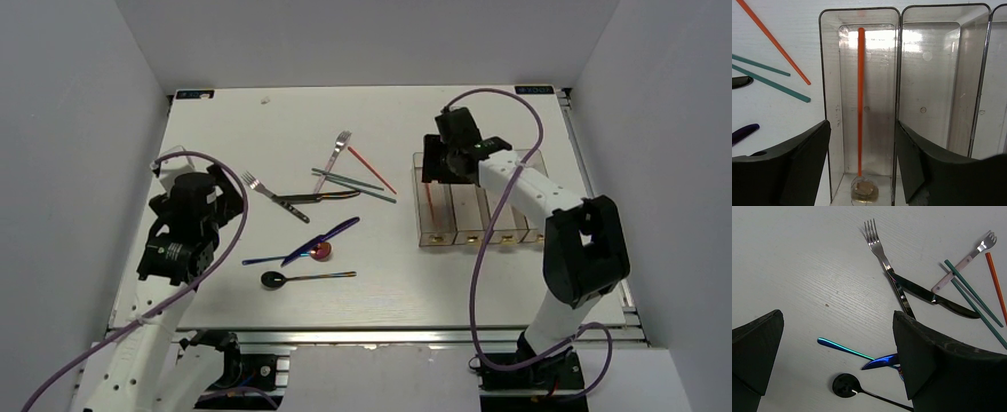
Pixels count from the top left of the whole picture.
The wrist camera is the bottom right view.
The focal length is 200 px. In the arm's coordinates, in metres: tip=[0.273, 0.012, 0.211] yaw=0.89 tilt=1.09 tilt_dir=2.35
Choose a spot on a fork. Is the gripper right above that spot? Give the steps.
Fork: at (876, 245)
Going straight down, the gripper lands at: (816, 323)
Offset right in the picture ~ 0.108 m
Offset up in the picture ~ 0.149 m
Picture right, in the arm's axes = (cos(yaw), sin(yaw)) = (cos(0.89), sin(0.89)) = (0.629, 0.777)
Picture up, in the arm's axes = (-sin(yaw), cos(yaw)) = (-0.777, 0.629)
Move = offset right * picture right + offset up * picture up = 0.108 * (0.629, 0.777) + 0.149 * (-0.777, 0.629) = (-0.048, 0.178) m
Goal = tip + move = (0.273, 0.012) + (-0.048, 0.178) = (0.225, 0.190) m
Length of the move = sqrt((-0.048)**2 + 0.178**2) = 0.184 m
Lined up (within 0.02 m)? 0.184 >= 0.02, so no
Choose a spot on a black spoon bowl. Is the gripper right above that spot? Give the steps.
Black spoon bowl: at (847, 385)
Going straight down, the gripper lands at: (816, 323)
Offset right in the picture ~ 0.053 m
Offset up in the picture ~ -0.101 m
Picture right, in the arm's axes = (cos(yaw), sin(yaw)) = (cos(0.89), sin(0.89)) = (0.629, 0.777)
Picture up, in the arm's axes = (-sin(yaw), cos(yaw)) = (-0.777, 0.629)
Move = offset right * picture right + offset up * picture up = 0.053 * (0.629, 0.777) + (-0.101) * (-0.777, 0.629) = (0.112, -0.022) m
Goal = tip + move = (0.273, 0.012) + (0.112, -0.022) = (0.385, -0.010) m
Length of the move = sqrt(0.112**2 + (-0.022)**2) = 0.114 m
Lined up (within 0.02 m)? 0.114 >= 0.02, so no
